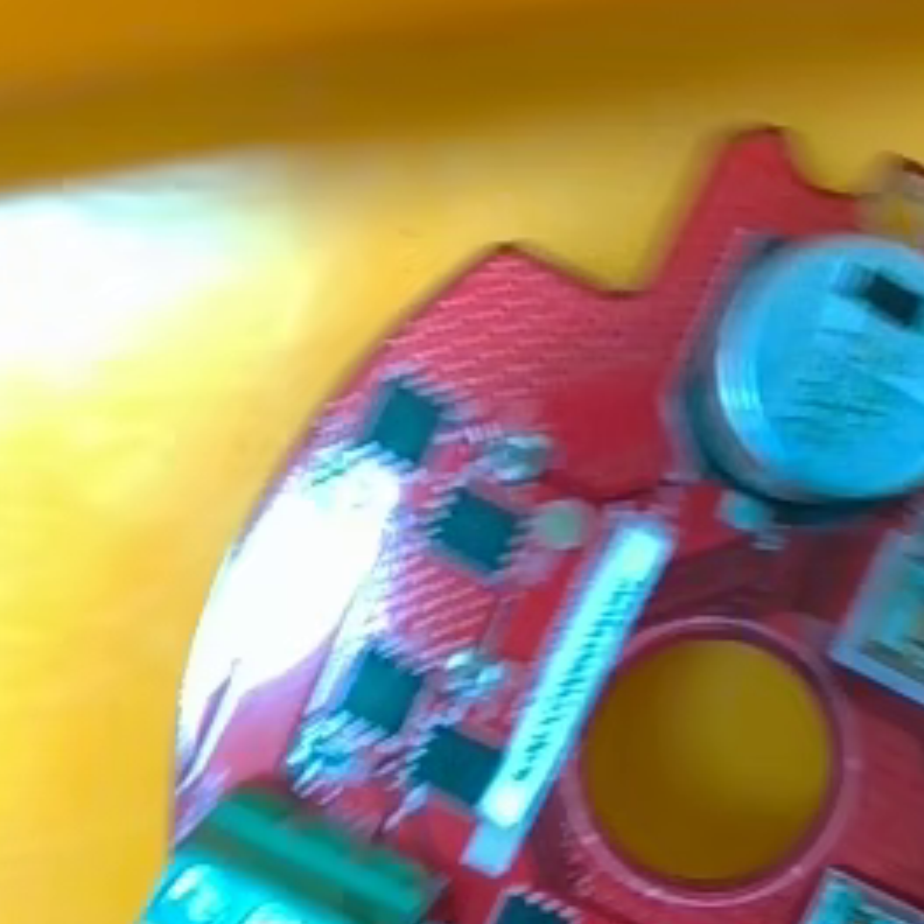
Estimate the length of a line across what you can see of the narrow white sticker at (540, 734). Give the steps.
Actual size ≈ 2.9 cm
Opposite edges: (472, 867), (650, 522)
Size in pixels = √((650 - 472)² + (867 - 522)²) = 388 px
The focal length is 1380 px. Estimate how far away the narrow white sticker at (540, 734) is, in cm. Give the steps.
Depth = focal length · actual size / size in pixels = 1380 · 2.9 / 388 = 10.3 cm
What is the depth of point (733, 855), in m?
0.107
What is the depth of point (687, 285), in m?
0.099
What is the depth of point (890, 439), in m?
0.094
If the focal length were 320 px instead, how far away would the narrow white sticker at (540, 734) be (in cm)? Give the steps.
Depth = focal length · actual size / size in pixels = 320 · 2.9 / 388 = 2.4 cm
